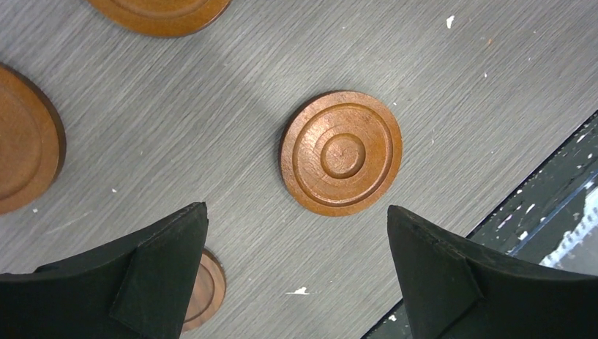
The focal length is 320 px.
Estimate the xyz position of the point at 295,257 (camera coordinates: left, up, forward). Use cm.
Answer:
(0.3, -8.2, 29.7)

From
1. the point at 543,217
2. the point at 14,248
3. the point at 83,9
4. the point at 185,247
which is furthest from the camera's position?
the point at 543,217

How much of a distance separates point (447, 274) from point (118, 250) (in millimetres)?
93

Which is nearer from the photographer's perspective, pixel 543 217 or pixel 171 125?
pixel 171 125

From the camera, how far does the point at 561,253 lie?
0.378 meters

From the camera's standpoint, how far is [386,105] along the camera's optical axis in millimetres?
276

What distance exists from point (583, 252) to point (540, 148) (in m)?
0.173

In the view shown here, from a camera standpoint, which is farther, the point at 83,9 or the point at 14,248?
the point at 14,248

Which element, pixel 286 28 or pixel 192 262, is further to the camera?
pixel 286 28

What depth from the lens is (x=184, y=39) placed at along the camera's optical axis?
226 millimetres

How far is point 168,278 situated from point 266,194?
0.169 meters

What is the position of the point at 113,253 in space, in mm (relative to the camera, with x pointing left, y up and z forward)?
(50, -23, 85)

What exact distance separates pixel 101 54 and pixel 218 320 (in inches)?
9.54

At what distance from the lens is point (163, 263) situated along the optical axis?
0.102 metres

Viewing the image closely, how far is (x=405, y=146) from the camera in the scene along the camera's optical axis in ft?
0.958

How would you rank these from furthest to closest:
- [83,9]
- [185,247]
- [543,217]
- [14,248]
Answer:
[543,217] > [14,248] > [83,9] > [185,247]

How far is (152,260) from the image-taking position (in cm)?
9.5

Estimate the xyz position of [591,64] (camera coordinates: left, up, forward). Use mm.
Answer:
(-296, 106, 316)

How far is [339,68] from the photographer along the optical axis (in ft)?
0.846

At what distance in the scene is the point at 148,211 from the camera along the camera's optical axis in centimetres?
25.4

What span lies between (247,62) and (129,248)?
0.184 metres

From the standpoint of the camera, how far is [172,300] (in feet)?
0.359

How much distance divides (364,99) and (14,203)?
0.878ft
